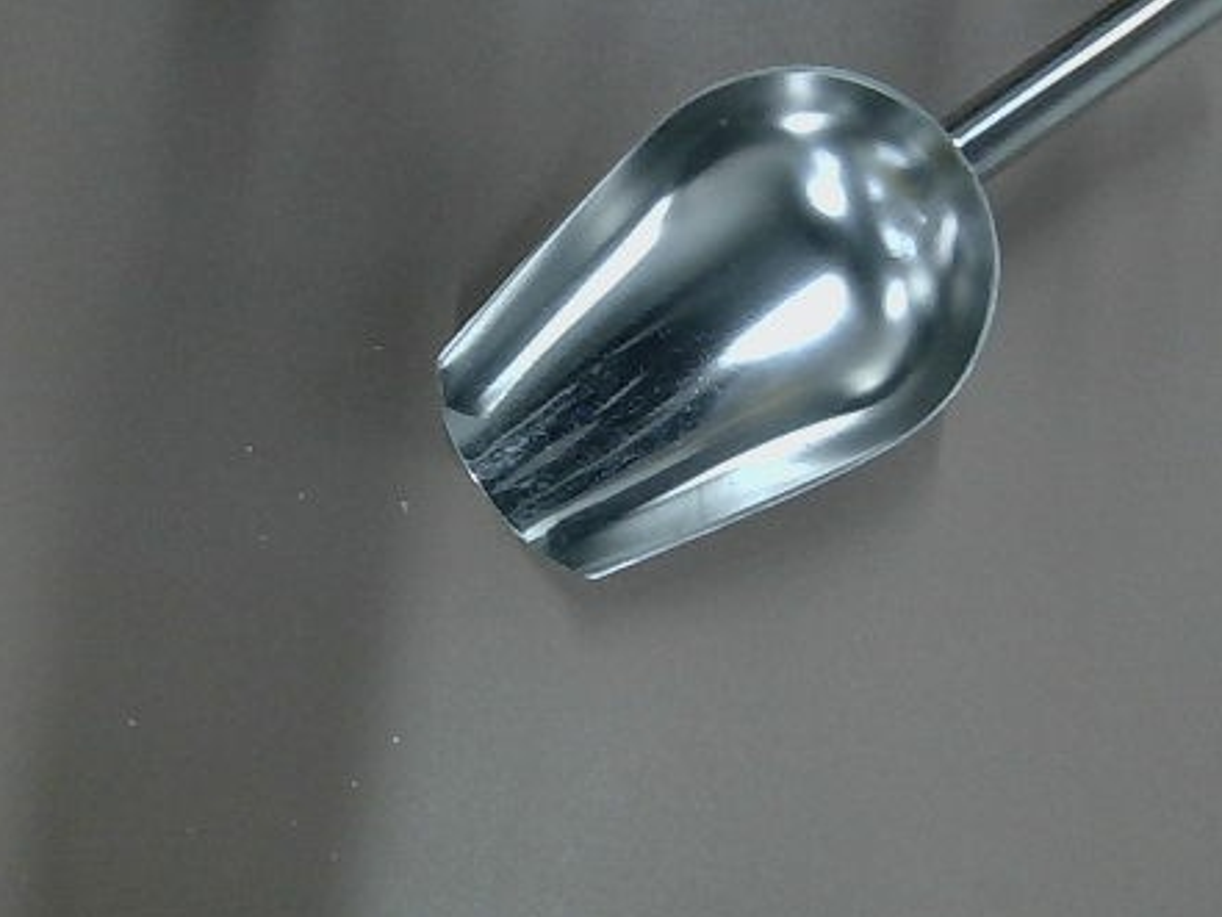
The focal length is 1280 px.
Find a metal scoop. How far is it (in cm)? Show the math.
Location: (724, 355)
Opposite edges: (759, 73), (994, 308)
Apparent size = sqrt((994 - 759)^2 + (308 - 73)^2) = 332 px
Physical size ≈ 8.0 cm
Distance = focal length * physical size / apparent size = 1280 * 8.0 / 332 = 30.8 cm
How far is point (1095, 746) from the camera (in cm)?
35.4
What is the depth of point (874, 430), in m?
0.321
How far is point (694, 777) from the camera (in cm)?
35.0
